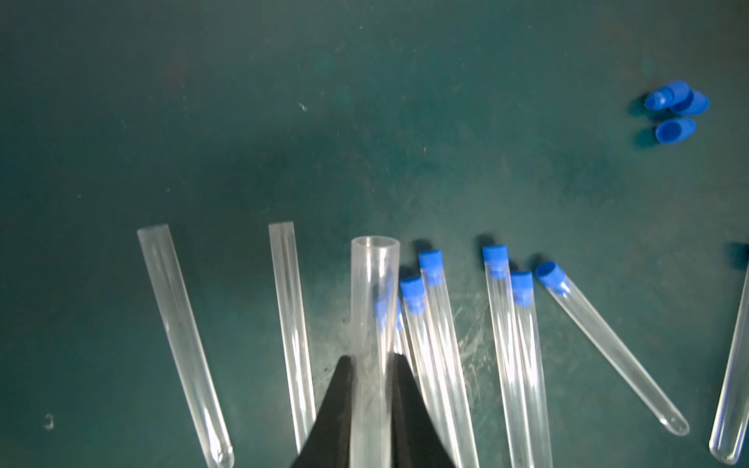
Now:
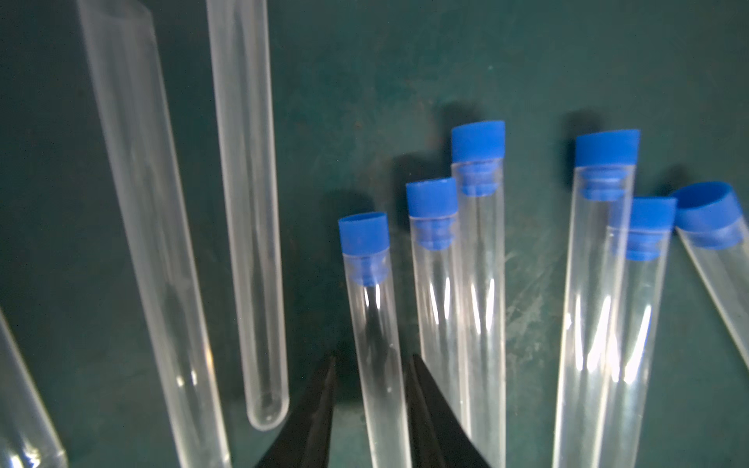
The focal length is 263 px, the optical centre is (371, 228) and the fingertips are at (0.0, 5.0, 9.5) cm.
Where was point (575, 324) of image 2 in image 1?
[500, 343]
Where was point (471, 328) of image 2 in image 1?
[444, 352]
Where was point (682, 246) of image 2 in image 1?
[549, 294]
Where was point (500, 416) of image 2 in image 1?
[464, 405]
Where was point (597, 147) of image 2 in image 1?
[491, 254]
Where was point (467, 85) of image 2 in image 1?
[425, 230]
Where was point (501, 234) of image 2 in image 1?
[449, 303]
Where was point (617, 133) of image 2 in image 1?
[497, 248]
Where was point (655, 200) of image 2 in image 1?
[522, 276]
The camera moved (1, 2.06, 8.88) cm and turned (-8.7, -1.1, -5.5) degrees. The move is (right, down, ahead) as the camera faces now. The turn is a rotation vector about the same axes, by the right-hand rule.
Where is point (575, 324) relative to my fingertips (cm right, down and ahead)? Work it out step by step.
Same point in image 1: (500, 343)
Lens distortion: small
With the camera's turn undone = (500, 343) rotated by (8.7, 1.1, 5.5) degrees = (490, 310)
Parallax in x = 490 - 575 = -85 px
Pixels from centre = 490 - 371 = 119 px
Depth = (focal length * move right - pixels from centre * move ahead) / parallax = (263 * 1 - 119 * 8.88) / (-85) = (263 - 1056.72) / (-85) = -793.72 / (-85) = 9.3 cm
Right of the camera: about 7.2 cm
Down from the camera: about 3.2 cm
Offset = (right, down, depth) - fingertips = (7.2, 3.2, 9.3) - (0.0, 5.0, 9.5) = (7.2, -1.8, -0.2) cm
Would closing now pinch that exact spot? no
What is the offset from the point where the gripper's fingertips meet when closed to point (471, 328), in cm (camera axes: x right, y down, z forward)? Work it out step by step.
Same point in image 1: (444, 352)
Lens distortion: small, but non-square pixels can throw off triangulation
Depth: about 9.2 cm
Right of the camera: about 3.5 cm
Down from the camera: about 3.3 cm
Offset = (right, down, depth) - fingertips = (3.5, 3.3, 9.2) - (0.0, 5.0, 9.5) = (3.5, -1.7, -0.3) cm
Would closing now pinch that exact spot? maybe
